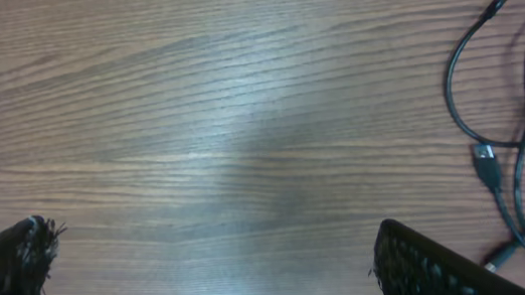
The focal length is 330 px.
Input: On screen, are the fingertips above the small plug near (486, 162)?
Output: no
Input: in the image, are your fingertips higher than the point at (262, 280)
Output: yes
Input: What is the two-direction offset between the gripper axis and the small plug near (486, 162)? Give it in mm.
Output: right by 243 mm / down by 91 mm
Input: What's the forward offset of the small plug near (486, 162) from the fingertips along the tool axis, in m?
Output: 0.181 m
